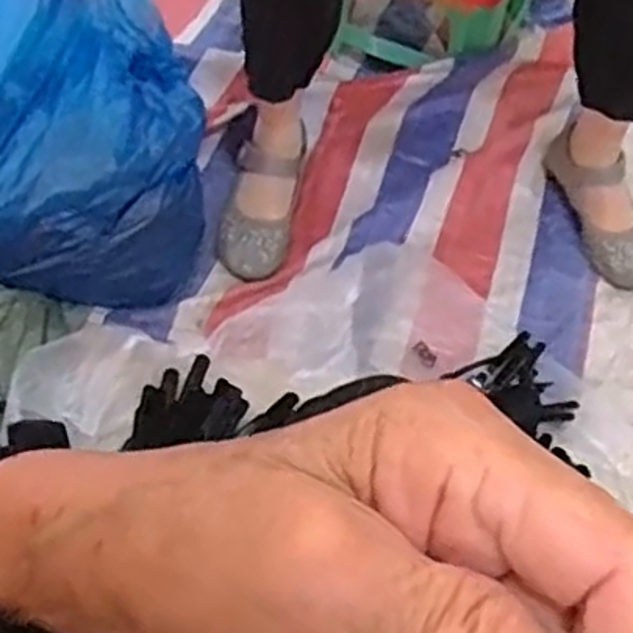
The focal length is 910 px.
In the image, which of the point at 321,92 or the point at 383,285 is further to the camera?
the point at 321,92

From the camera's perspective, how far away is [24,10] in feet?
3.03

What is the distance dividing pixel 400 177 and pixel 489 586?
1.09 m

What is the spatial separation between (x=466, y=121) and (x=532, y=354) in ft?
1.26

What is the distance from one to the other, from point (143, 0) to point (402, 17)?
1.525ft

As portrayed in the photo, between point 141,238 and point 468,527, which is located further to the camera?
point 141,238

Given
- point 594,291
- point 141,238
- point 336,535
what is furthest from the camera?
point 594,291

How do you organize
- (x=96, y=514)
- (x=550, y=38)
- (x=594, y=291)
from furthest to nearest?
(x=550, y=38) → (x=594, y=291) → (x=96, y=514)

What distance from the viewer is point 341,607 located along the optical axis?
146 mm

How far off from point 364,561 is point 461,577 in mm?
18

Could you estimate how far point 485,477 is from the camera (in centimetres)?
15.6

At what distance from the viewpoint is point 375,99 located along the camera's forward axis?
126.0cm

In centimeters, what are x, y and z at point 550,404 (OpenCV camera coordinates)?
(26.2, 9.9, 101.2)

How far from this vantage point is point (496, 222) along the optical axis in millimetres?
1176

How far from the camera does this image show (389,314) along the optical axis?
1071mm

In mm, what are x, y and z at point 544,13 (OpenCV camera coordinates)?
(344, -456, 1403)

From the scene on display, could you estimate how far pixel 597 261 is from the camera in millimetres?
1150

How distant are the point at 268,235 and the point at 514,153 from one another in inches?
14.62

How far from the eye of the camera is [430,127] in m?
1.26

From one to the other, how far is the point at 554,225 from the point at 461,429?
3.528 ft

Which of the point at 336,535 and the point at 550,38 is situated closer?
the point at 336,535

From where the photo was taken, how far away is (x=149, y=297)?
1064 mm

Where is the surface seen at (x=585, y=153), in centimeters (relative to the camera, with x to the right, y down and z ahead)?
(34.2, -20.5, 117.4)
